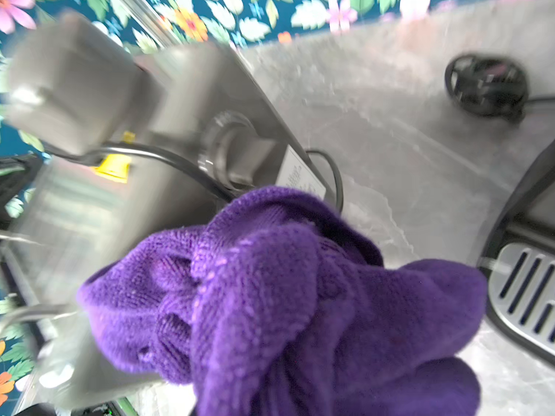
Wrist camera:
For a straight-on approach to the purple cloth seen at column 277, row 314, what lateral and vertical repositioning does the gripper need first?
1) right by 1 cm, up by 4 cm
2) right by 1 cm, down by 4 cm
1) right by 1 cm, up by 4 cm
